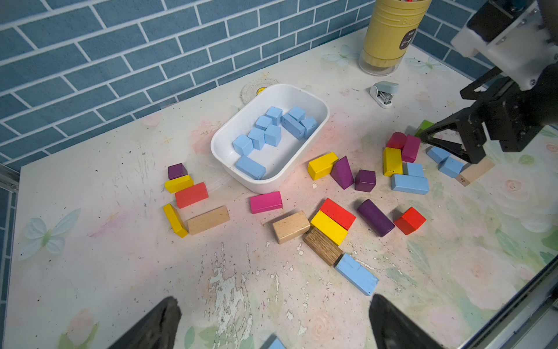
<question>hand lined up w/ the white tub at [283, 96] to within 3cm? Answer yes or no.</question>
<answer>No</answer>
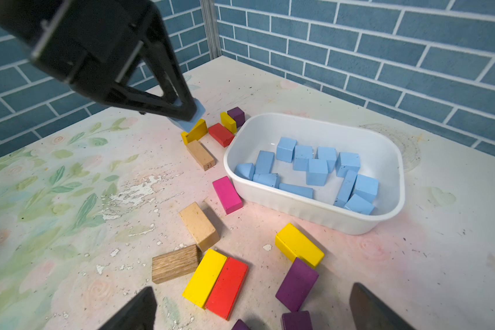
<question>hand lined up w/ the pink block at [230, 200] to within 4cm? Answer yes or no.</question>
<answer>No</answer>
